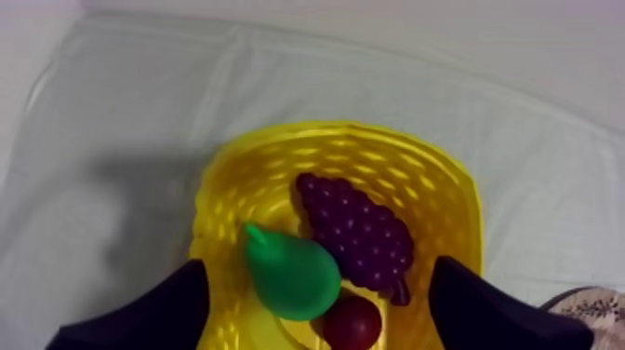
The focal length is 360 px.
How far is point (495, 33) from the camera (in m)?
0.353
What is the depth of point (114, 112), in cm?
36.5
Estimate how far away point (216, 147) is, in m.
0.358
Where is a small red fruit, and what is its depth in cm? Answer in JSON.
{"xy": [352, 320], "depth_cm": 25.9}
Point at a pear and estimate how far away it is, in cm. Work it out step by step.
Pixel: (291, 274)
Edges: (247, 265), (339, 291)
Apparent size = sqrt((339 - 247)^2 + (291 - 265)^2) = 96 px
Physical size: about 7.4 cm
Distance = focal length * physical size / apparent size = 360 * 7.4 / 96 = 27.8 cm
